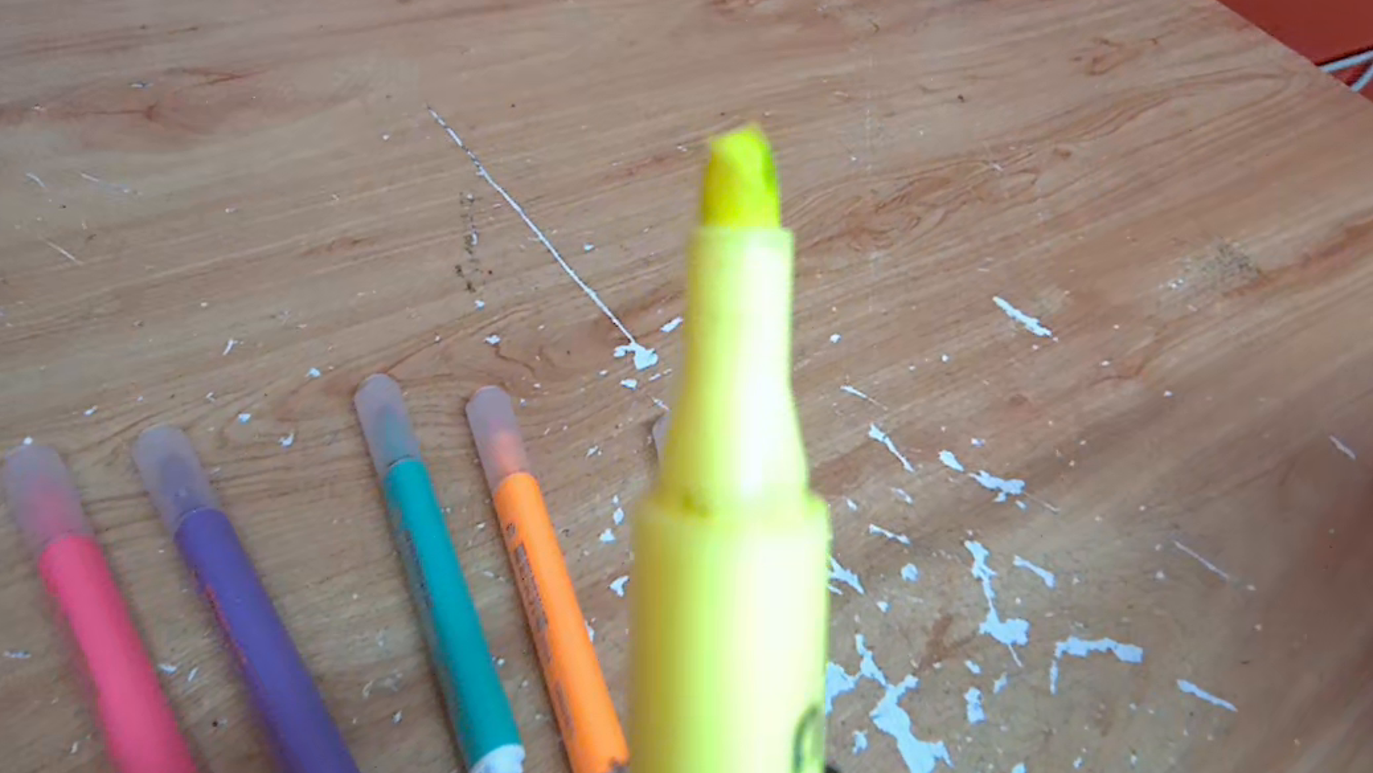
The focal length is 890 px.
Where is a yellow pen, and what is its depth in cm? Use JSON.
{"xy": [725, 731], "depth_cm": 6.1}
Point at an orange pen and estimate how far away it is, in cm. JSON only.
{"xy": [585, 710], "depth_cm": 25.0}
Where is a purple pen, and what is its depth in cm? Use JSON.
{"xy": [294, 715], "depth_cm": 23.7}
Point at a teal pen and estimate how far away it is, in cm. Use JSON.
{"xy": [460, 654], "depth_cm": 25.4}
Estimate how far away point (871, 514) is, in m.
0.32
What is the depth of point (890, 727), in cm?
27.1
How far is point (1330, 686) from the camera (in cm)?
30.3
